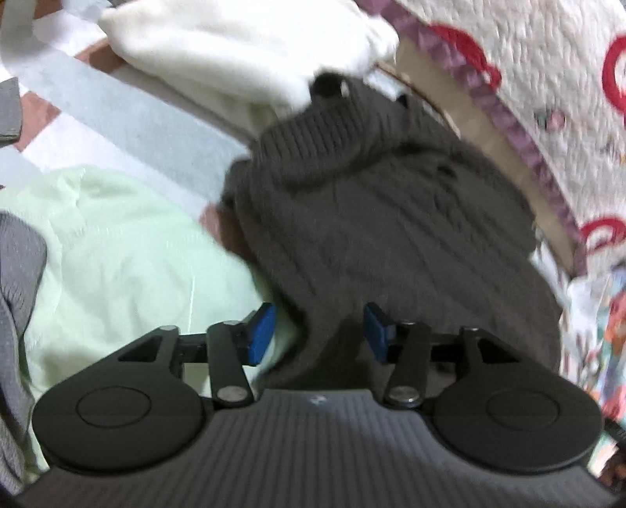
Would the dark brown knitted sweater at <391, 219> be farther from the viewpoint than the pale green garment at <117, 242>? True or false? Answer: True.
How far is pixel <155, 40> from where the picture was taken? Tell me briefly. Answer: The estimated depth of pixel <155, 40> from the camera is 17.7 centimetres.
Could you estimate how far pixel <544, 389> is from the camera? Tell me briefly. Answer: The depth of pixel <544, 389> is 5.1 centimetres.
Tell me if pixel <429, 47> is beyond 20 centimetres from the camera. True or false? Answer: True.
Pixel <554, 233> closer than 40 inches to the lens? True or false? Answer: True.
